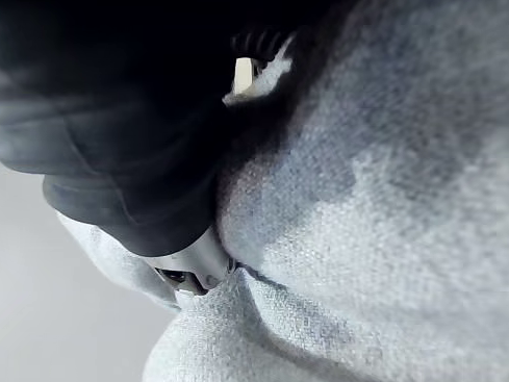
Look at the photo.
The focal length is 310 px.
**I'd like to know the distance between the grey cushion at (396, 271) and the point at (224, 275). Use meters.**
Around 0.051 meters, point to point.

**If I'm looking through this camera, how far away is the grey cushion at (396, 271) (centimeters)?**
About 4.7 centimeters.

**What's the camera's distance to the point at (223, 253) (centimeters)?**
I'd estimate 8.4 centimeters.

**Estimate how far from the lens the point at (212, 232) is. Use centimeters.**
It's 7.8 centimeters away.

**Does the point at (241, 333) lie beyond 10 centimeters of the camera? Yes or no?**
No.

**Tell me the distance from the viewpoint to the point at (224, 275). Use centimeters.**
Its depth is about 8.8 centimeters.

